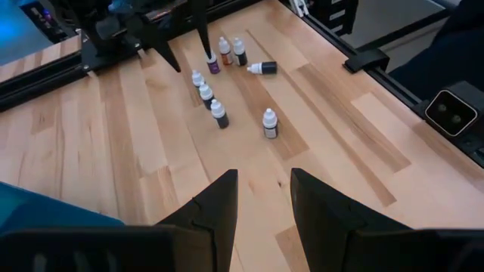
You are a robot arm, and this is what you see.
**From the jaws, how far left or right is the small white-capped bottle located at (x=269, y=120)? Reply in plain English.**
0.021 metres right, approximately.

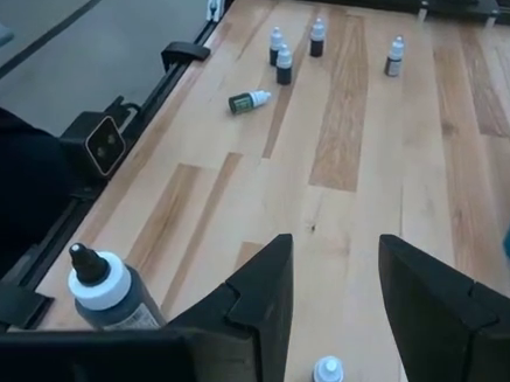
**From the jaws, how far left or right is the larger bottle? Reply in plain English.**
0.107 metres left, approximately.

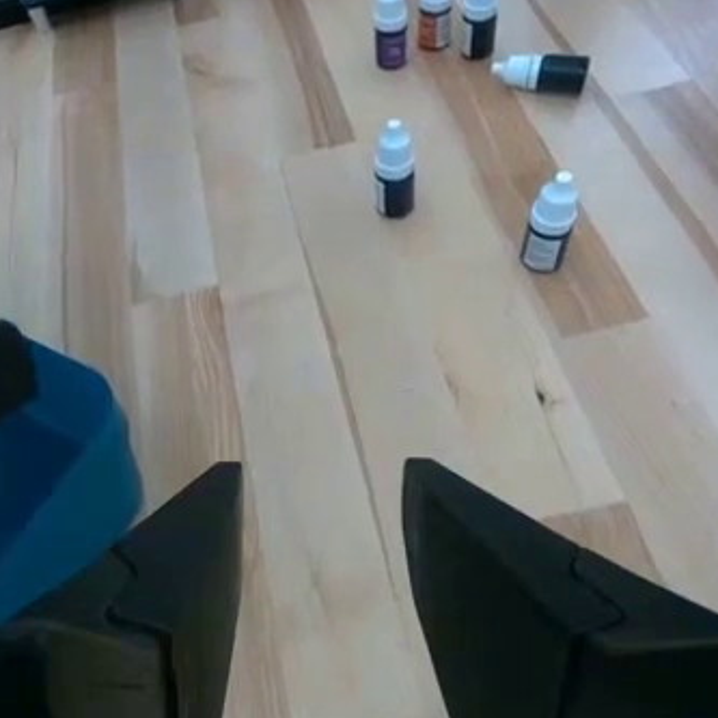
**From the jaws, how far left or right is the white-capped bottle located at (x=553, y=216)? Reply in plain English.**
0.109 metres right, approximately.

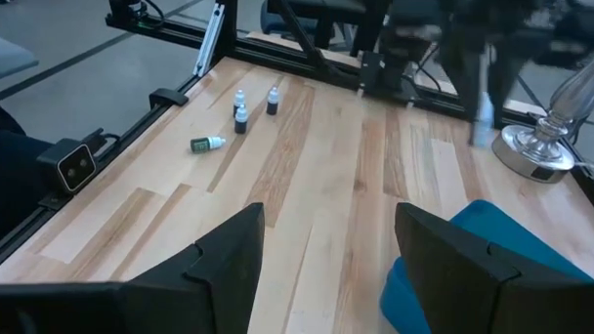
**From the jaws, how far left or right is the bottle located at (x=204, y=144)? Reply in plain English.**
0.146 metres left, approximately.

